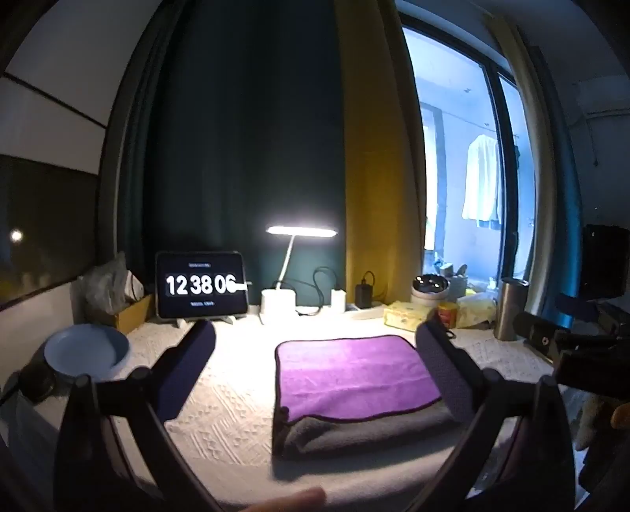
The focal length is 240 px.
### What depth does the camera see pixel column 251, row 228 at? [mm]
about 675 mm

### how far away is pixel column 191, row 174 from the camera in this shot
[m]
about 0.60 m

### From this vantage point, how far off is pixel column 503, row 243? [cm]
about 101 cm

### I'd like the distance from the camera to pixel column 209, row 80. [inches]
about 22 in

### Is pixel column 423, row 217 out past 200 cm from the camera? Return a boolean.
false

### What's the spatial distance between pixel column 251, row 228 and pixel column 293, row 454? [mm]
about 582 mm

